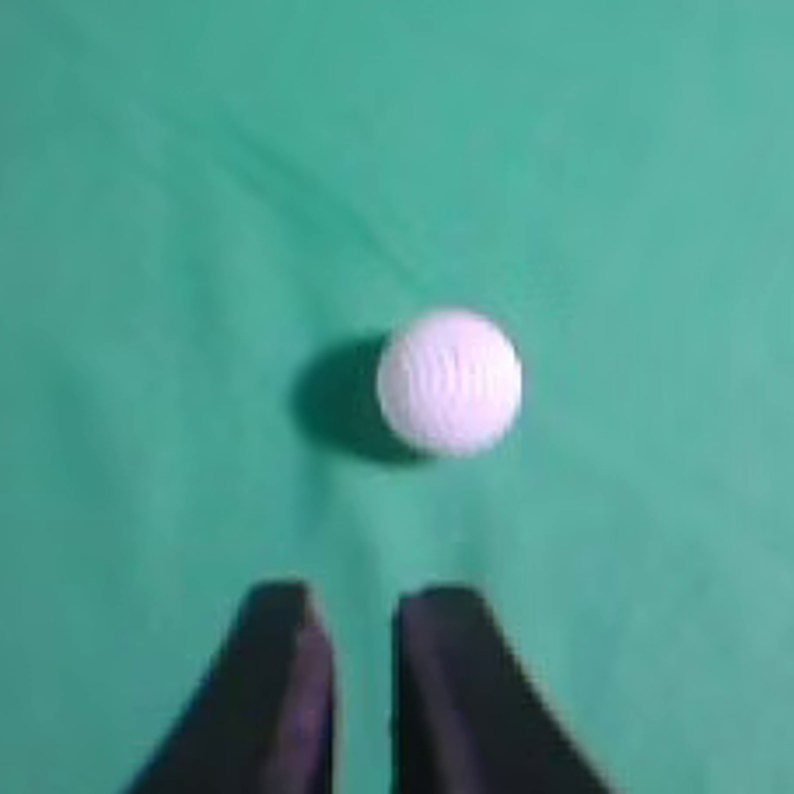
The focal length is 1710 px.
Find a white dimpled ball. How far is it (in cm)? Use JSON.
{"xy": [449, 376], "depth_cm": 46.8}
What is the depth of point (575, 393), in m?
0.507
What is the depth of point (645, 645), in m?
0.476
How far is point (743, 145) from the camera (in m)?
0.533
